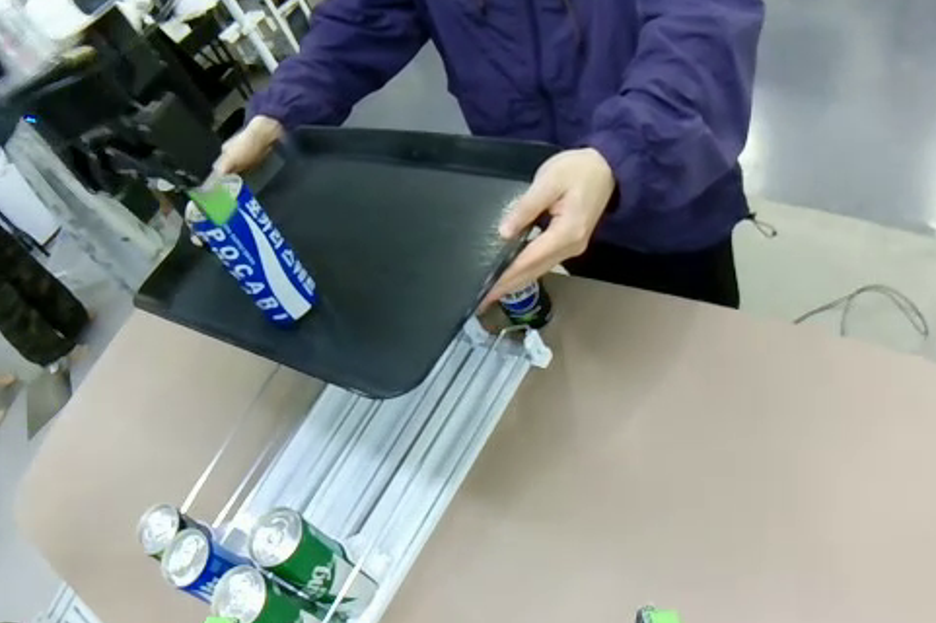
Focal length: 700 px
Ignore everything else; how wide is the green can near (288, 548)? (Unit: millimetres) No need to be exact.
45
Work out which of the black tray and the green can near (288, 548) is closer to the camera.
green can
